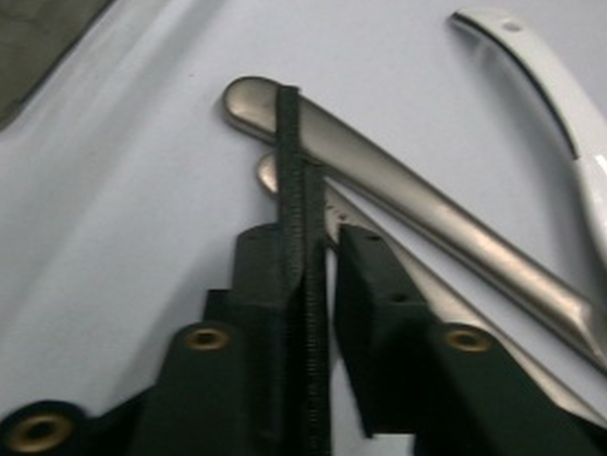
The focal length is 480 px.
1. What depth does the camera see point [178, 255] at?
Maybe 112 millimeters.
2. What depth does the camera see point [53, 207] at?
Maybe 111 millimeters.
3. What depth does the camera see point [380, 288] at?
Maybe 77 millimeters.
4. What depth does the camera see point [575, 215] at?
Maybe 141 millimeters.
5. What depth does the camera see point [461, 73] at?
Maybe 158 millimeters.
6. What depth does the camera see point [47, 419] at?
Maybe 53 millimeters.
